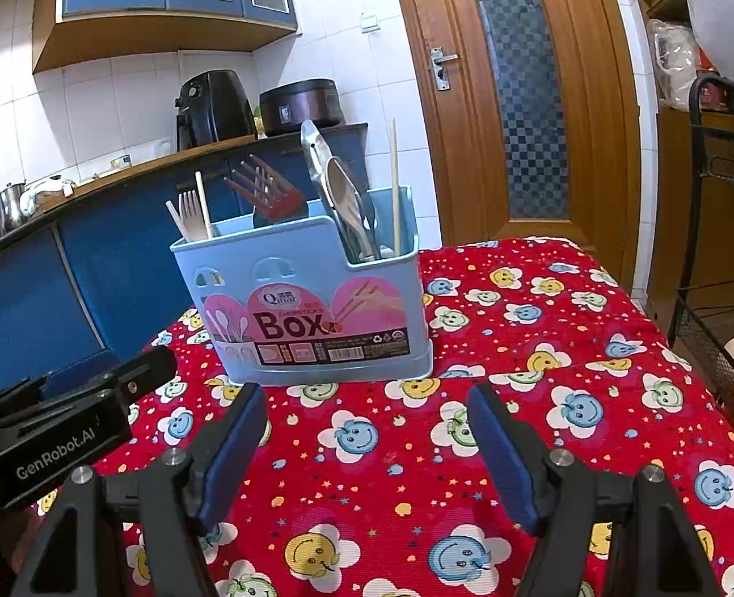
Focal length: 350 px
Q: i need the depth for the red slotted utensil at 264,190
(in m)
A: 0.200 metres from the camera.
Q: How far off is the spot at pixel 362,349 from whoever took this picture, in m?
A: About 0.258 metres from the camera.
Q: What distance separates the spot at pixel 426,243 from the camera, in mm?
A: 1540 millimetres or so.
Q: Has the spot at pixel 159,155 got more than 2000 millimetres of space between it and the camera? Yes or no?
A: no
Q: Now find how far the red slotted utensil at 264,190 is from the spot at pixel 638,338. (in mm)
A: Around 323 millimetres.
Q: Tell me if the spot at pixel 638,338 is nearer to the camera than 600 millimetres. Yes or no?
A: yes
